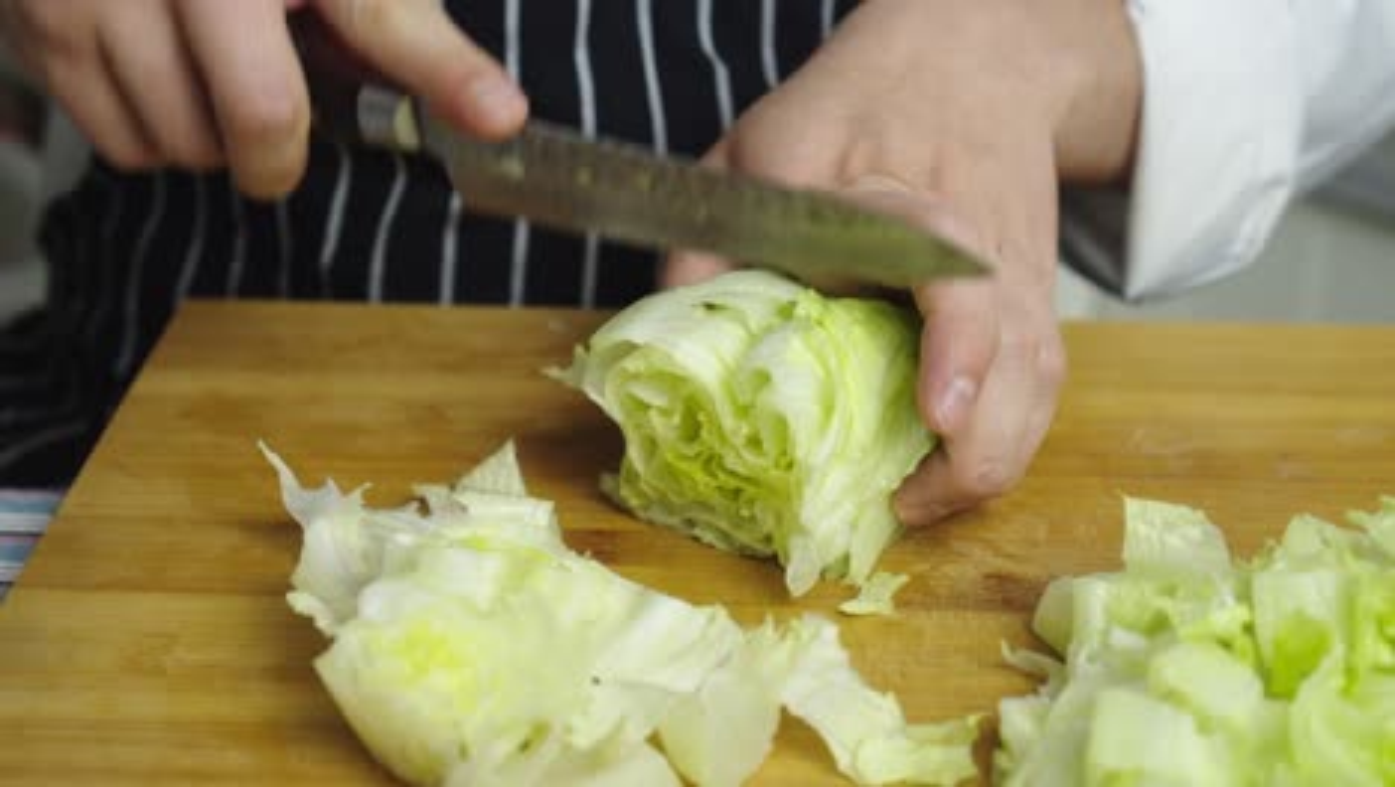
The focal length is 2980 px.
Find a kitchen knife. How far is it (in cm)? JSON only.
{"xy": [627, 186], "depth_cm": 77.2}
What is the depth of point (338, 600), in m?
0.741
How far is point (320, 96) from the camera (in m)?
0.835
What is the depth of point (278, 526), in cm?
80.6
